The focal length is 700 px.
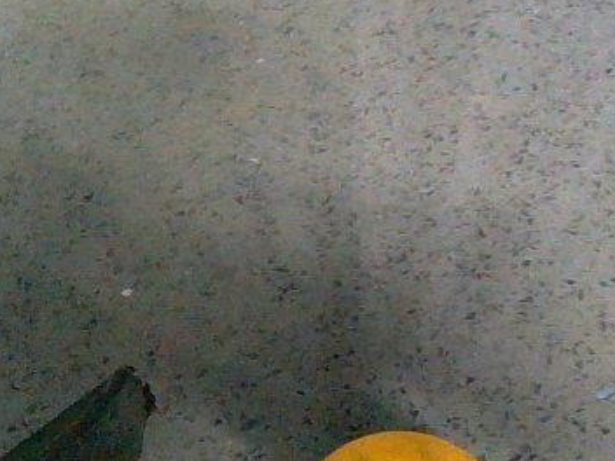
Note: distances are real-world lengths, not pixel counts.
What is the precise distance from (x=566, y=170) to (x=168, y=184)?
12.8 centimetres

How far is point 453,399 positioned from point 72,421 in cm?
12.4

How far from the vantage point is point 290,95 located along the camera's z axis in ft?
0.79

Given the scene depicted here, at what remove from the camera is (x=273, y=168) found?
0.23 m

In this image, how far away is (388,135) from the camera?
0.23 metres

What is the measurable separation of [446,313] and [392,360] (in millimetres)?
21

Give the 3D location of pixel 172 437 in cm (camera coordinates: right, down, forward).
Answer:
(-3.7, 5.7, 19.3)

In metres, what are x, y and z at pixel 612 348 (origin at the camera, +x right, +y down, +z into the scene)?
(0.085, 0.033, 0.188)

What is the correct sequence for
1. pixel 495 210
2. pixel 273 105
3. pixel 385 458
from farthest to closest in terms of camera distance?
1. pixel 273 105
2. pixel 495 210
3. pixel 385 458

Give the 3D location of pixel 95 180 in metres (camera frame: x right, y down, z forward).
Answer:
(-0.069, -0.016, 0.234)

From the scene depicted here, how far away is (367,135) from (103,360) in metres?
0.11

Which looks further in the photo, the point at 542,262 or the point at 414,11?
the point at 414,11

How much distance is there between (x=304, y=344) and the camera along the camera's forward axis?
0.20 metres

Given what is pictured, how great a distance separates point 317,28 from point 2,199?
0.401 feet

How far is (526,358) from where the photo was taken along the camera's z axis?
19.0 cm

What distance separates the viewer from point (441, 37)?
0.25 metres

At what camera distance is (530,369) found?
189 mm

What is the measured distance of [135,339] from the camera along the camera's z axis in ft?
0.68

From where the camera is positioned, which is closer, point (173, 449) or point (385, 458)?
point (385, 458)

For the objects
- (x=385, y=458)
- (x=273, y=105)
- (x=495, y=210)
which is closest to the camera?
(x=385, y=458)

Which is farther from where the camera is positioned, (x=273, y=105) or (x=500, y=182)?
(x=273, y=105)

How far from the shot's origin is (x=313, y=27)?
10.01 inches

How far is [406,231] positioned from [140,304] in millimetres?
83
